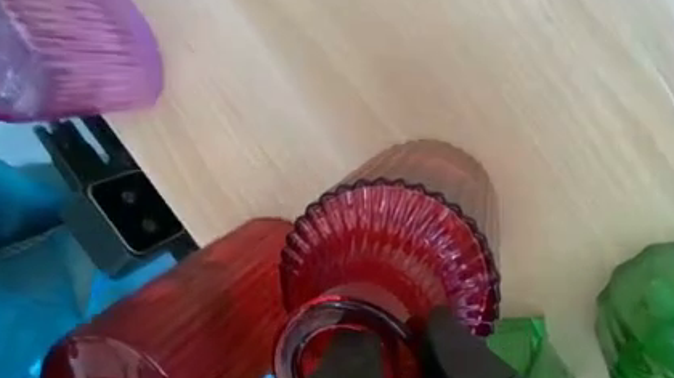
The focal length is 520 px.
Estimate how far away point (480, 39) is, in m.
0.188
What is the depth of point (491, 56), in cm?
18.9
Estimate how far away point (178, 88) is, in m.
0.226
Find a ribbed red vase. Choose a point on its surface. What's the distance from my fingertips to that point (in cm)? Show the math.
Where the fingertips would meet: at (395, 339), depth: about 10.9 cm
Ribbed red vase: at (389, 252), depth: about 11.7 cm
Ahead = object depth - fingertip depth = 11.7 - 10.9 = 0.8 cm
Right of the fingertips: about -0.1 cm
Down from the fingertips: about -1.8 cm
Distance = sqrt(ahead^2 + right^2 + down^2) = sqrt(0.8^2 + (-0.1)^2 + (-1.8)^2) = 2.0 cm
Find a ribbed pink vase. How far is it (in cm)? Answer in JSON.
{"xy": [21, 34], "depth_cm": 16.3}
